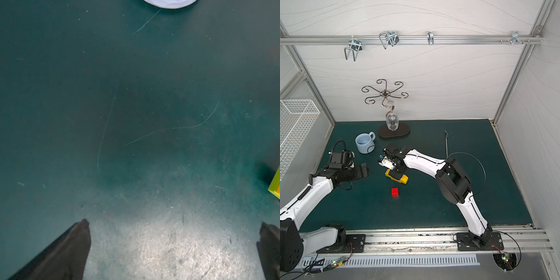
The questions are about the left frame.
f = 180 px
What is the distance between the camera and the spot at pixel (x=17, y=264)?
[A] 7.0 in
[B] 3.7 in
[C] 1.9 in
[A]
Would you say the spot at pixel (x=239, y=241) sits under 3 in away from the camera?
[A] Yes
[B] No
[B]
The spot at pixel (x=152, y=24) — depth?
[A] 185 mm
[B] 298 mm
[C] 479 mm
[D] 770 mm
[A]
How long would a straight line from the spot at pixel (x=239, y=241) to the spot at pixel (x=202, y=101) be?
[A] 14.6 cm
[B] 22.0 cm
[A]
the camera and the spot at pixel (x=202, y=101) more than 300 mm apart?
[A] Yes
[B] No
[B]
